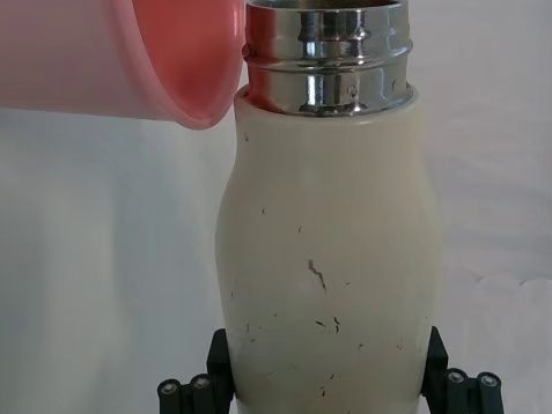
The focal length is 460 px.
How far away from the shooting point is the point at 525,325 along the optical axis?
41.3cm

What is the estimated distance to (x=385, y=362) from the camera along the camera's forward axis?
0.427ft

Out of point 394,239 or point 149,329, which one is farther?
point 149,329

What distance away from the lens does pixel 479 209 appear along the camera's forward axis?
1.377ft

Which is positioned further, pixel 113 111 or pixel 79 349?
pixel 79 349

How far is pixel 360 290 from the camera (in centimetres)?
11.7

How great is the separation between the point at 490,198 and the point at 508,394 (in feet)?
0.62

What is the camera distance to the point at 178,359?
28.4cm

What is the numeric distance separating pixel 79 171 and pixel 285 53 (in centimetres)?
12.8

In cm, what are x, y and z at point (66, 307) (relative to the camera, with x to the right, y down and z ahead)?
(-8.4, 4.0, 19.0)

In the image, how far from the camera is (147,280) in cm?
24.8

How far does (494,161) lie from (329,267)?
36.1 cm

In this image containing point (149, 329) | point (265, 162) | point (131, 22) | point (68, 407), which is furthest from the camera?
point (149, 329)

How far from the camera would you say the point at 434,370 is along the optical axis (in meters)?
0.15

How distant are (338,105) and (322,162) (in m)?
0.01

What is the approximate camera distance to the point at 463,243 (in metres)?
0.43

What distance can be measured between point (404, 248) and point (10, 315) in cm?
13.6

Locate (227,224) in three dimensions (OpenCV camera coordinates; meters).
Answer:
(-0.013, 0.005, 0.126)

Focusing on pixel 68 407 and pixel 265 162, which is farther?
pixel 68 407

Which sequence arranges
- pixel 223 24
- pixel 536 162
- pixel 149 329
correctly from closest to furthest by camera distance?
pixel 223 24 → pixel 149 329 → pixel 536 162

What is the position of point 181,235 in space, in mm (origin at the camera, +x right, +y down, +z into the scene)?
(-57, 17, 283)

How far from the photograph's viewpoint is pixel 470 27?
0.41 meters

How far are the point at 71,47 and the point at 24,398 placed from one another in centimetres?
13.4
